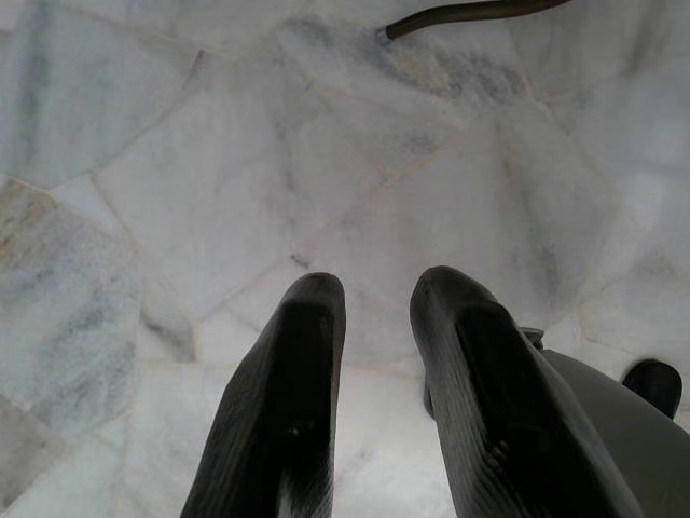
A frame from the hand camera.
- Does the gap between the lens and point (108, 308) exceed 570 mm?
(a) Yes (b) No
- (a)
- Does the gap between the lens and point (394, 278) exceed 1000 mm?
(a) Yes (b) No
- (b)
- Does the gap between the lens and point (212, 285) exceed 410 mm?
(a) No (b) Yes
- (b)
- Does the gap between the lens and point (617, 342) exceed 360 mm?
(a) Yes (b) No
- (a)
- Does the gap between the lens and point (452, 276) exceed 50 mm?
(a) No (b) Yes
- (b)
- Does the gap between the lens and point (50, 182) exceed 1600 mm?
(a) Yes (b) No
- (b)
